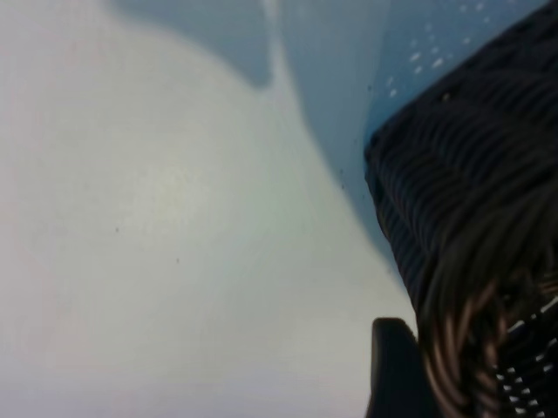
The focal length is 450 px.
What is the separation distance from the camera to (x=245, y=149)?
0.125 metres

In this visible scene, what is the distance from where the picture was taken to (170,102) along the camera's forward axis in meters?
0.113

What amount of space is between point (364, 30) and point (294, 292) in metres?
0.089

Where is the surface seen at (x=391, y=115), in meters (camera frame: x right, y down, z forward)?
(0.032, -0.024, 0.135)

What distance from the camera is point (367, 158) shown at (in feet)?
0.459

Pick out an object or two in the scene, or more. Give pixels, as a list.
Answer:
- basket wall [462,199]

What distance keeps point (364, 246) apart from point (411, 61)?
6.4cm

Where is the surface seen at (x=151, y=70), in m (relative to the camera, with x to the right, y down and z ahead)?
(-0.032, -0.030, 0.107)

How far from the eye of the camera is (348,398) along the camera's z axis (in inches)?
7.88

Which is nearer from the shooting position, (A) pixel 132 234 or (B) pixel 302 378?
(A) pixel 132 234

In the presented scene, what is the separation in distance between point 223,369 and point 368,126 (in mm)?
104

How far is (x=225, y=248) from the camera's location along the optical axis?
141 mm

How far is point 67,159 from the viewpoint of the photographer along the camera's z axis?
11.5cm

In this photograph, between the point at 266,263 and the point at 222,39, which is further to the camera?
the point at 266,263

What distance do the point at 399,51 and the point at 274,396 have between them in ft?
0.460

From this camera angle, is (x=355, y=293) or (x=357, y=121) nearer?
(x=357, y=121)

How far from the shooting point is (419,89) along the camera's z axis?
5.25 inches

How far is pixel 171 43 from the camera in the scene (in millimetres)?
106
